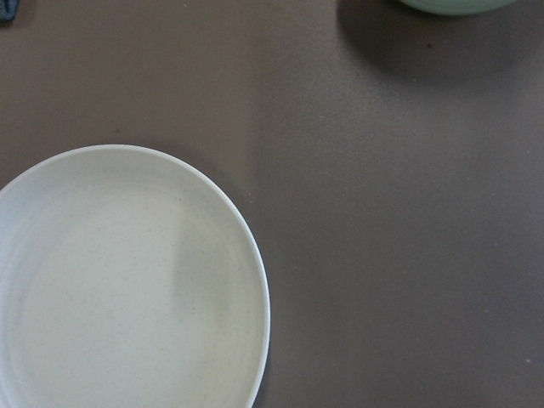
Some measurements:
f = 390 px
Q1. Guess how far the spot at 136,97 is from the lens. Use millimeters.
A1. 271

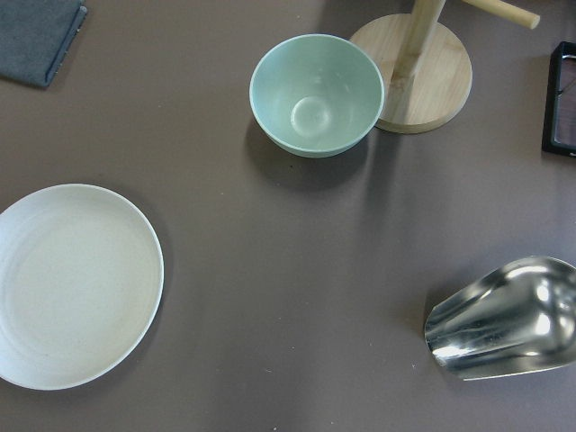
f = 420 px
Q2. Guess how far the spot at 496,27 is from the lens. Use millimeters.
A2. 493

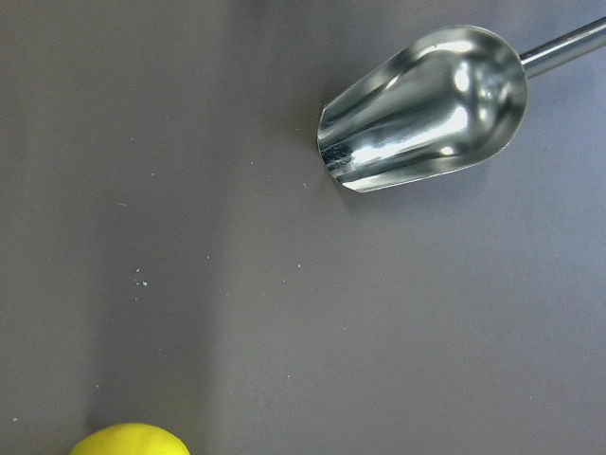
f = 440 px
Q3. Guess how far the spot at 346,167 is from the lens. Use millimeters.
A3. 328

